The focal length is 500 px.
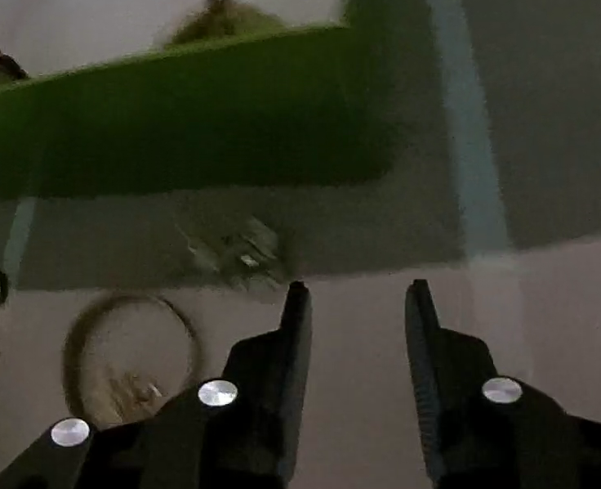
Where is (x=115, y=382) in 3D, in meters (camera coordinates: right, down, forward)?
(-0.070, 0.053, 0.177)

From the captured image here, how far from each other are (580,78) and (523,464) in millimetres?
172

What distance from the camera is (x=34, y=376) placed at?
18.8 centimetres

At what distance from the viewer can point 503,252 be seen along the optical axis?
0.516ft

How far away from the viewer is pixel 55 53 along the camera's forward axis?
0.911 ft

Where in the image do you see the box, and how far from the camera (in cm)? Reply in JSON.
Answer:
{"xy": [141, 145], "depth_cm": 17.3}

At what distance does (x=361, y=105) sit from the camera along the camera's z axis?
5.66 inches

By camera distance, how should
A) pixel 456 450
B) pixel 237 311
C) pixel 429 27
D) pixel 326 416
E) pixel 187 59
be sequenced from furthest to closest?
pixel 429 27 > pixel 237 311 > pixel 326 416 > pixel 187 59 > pixel 456 450

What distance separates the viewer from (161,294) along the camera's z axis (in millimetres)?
187

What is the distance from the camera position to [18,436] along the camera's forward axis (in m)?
0.178

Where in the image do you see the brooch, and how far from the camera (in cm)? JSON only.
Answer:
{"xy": [238, 248], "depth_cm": 18.6}

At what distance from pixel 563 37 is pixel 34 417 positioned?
27.8cm

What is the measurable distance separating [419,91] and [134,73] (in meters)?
0.114

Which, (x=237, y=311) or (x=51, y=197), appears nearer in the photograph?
(x=237, y=311)

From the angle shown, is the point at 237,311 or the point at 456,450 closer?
the point at 456,450

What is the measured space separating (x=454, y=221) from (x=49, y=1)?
335mm

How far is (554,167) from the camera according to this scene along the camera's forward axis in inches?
6.42

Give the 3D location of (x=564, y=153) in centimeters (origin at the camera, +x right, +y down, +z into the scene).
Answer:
(9.6, -3.1, 16.4)

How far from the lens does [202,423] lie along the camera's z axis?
0.245ft
